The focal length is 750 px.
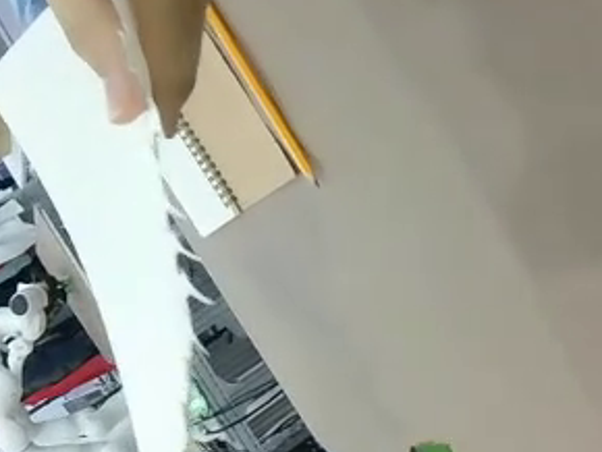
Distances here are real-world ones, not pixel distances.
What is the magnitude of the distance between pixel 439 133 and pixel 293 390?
0.522 metres

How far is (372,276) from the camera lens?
1.624ft

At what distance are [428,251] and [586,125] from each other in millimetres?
161

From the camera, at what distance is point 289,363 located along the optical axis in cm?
76.4

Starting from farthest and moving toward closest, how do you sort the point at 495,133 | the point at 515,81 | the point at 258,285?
1. the point at 258,285
2. the point at 495,133
3. the point at 515,81

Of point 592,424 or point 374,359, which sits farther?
point 374,359

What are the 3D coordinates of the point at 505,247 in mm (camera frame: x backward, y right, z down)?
(-355, 99, 10)

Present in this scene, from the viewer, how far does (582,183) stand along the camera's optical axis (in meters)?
0.288

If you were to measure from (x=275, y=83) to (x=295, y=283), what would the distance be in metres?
0.214

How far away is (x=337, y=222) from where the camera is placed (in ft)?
1.618

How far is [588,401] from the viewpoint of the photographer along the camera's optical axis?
35.9 centimetres

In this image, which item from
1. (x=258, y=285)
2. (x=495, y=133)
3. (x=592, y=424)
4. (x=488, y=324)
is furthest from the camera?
(x=258, y=285)

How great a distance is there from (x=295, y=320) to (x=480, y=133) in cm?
38.8

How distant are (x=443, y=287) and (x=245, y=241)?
0.277 metres

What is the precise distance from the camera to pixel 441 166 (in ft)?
1.194

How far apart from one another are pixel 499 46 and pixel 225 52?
0.242m

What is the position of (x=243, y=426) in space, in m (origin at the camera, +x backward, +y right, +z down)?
(-2.406, -0.180, 0.656)

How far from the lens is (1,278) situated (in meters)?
4.262

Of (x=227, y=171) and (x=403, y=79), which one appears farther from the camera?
(x=227, y=171)

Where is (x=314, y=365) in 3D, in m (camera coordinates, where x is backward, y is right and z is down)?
(-0.700, 0.014, 0.131)

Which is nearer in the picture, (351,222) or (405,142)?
(405,142)

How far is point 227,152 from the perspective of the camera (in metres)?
0.583

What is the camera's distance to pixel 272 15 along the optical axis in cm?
41.2
